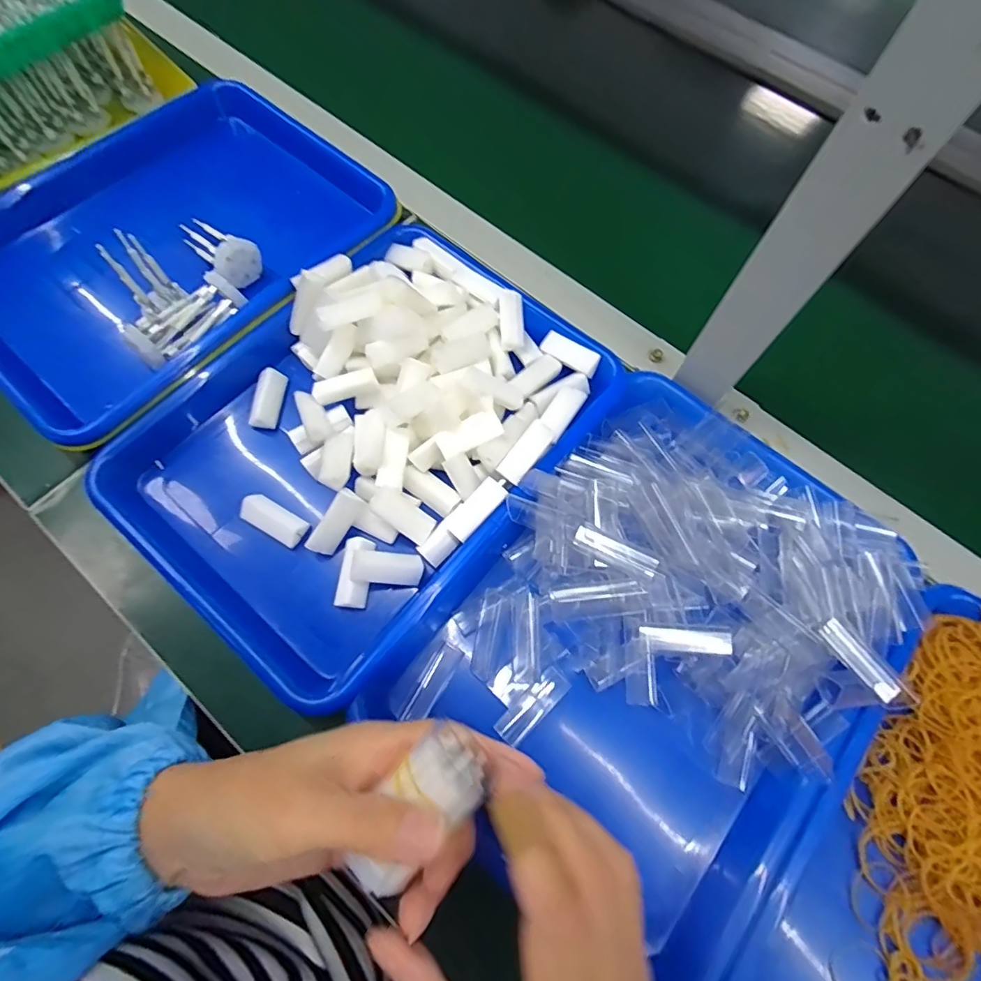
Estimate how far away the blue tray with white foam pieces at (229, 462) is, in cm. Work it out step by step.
Edge pixels: (174, 390), (403, 635)
Real span ≈ 24.6 cm
Span in pixels = sqrt((403 - 174)^2 + (635 - 390)^2) = 335 px
Focal length ≈ 510 px
Depth = focal length * real span / span in pixels = 510 * 24.6 / 335 = 37.5 cm
